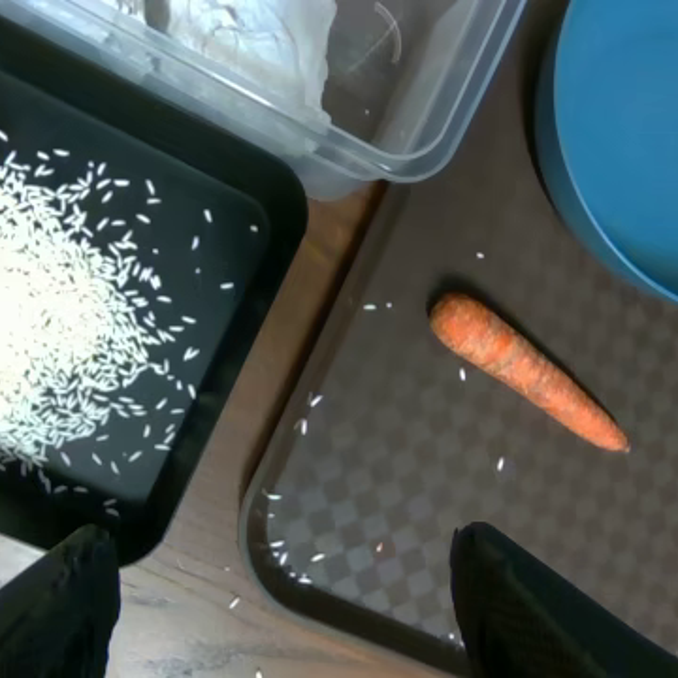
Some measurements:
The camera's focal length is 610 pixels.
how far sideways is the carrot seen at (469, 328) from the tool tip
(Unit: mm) Right: 94 mm
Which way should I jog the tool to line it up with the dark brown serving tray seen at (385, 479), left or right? Right
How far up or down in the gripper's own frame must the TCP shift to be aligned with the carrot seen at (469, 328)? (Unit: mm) Down: 54 mm
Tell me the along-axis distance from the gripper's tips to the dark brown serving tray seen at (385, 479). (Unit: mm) 178 mm
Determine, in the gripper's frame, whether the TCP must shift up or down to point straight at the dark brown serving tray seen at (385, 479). Down
